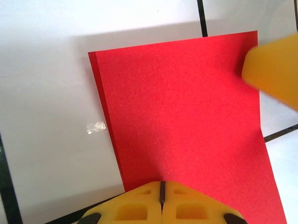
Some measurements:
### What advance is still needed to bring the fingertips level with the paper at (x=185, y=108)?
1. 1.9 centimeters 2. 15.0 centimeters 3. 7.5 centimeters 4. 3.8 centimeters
1.

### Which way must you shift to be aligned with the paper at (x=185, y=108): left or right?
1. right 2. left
1.

